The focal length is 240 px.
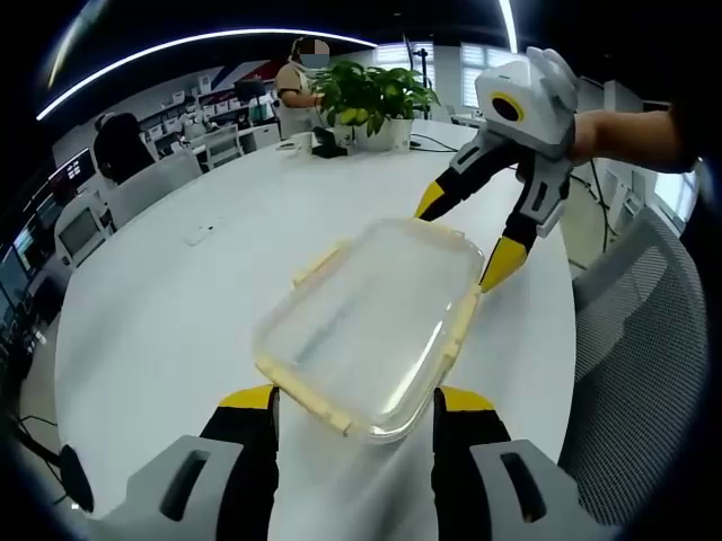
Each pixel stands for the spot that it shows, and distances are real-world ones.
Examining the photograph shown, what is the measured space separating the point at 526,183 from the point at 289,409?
258 millimetres

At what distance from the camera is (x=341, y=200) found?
41.9cm

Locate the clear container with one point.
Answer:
(367, 327)

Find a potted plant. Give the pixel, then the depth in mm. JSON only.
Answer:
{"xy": [367, 96], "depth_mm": 549}

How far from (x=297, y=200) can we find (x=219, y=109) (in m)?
5.700

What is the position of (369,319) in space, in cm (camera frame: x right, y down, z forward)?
(0.8, 2.9, 16.6)

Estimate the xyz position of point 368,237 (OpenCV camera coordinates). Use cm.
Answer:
(1.0, -3.8, 22.0)

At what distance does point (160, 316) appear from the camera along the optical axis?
0.775 ft

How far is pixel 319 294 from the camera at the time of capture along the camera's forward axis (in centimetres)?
17.3

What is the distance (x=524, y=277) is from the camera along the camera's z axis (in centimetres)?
25.1

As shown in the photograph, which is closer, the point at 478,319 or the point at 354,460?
the point at 354,460

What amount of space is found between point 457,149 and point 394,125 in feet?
0.933

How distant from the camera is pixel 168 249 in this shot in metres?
0.358

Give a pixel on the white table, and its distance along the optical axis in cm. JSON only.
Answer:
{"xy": [158, 303], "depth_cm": 25.4}

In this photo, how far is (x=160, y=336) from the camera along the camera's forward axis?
0.213m

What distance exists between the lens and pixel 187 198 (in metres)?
0.570

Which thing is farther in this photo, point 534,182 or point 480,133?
point 480,133

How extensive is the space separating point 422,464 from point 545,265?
0.996 ft

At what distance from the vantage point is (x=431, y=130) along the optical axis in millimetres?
1066

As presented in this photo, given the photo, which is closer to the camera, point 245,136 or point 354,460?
point 354,460
